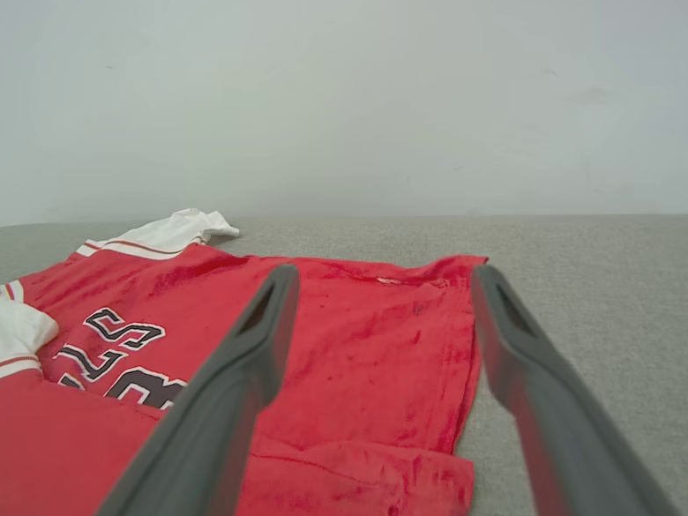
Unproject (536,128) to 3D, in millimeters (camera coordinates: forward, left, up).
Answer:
(519, -241, 163)

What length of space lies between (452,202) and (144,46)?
0.481 meters

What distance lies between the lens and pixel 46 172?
0.792 m

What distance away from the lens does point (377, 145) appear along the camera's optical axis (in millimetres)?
591

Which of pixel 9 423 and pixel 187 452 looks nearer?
pixel 187 452

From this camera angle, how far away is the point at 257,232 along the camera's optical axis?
0.465 m

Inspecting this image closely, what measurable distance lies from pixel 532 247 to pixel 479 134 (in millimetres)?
243

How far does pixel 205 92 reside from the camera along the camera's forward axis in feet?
2.026

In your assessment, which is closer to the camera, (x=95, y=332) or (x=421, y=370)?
(x=421, y=370)

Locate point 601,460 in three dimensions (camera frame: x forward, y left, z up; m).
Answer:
(0.058, -0.036, -0.029)

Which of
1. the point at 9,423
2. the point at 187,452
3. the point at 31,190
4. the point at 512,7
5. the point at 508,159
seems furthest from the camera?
the point at 31,190

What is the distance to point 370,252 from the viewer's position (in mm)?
385

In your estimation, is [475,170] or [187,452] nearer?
[187,452]

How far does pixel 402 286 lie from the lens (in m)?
0.324

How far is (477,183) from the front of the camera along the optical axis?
579mm

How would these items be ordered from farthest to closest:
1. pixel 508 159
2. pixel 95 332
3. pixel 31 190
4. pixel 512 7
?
pixel 31 190, pixel 508 159, pixel 512 7, pixel 95 332

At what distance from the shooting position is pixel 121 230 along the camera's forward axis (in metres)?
0.547

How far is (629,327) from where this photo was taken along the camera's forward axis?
0.849ft

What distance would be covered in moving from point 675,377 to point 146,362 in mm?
330

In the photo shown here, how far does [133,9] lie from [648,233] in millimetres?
668

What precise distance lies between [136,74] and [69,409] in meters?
0.526

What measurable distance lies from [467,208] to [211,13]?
0.425 metres

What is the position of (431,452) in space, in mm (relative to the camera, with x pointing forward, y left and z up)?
(209, -43, -96)
